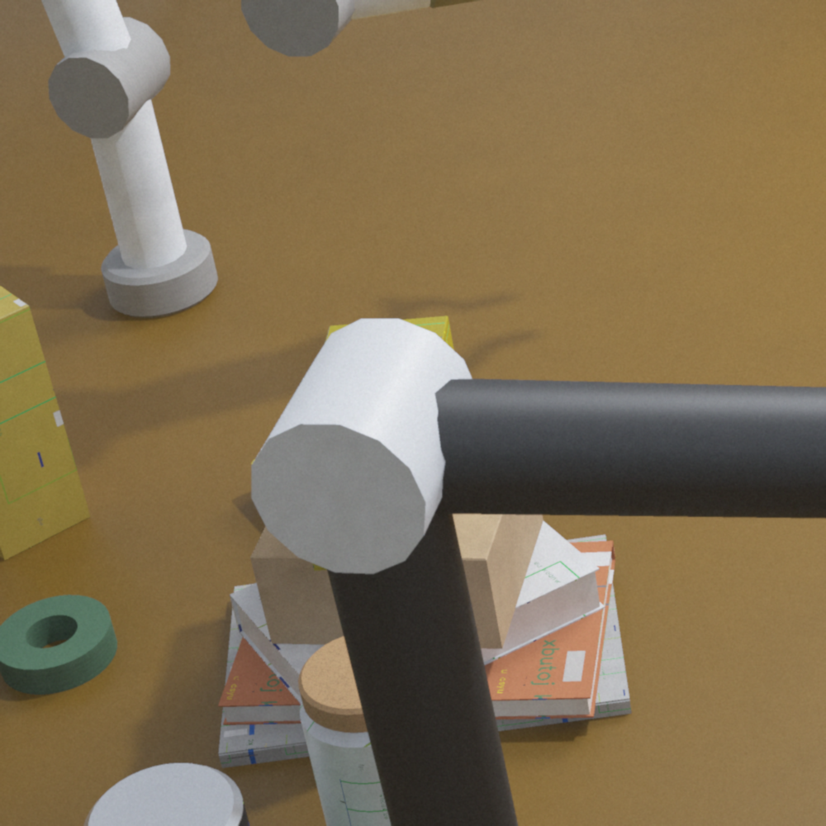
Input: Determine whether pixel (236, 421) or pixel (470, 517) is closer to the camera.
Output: pixel (470, 517)
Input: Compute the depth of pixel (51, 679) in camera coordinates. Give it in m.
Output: 1.31
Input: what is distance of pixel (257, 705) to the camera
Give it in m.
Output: 1.24
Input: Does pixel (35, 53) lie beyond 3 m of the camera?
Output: No.
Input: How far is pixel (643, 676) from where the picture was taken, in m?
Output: 1.24
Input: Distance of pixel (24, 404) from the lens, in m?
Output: 1.41
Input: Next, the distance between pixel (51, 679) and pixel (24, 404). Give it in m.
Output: 0.19
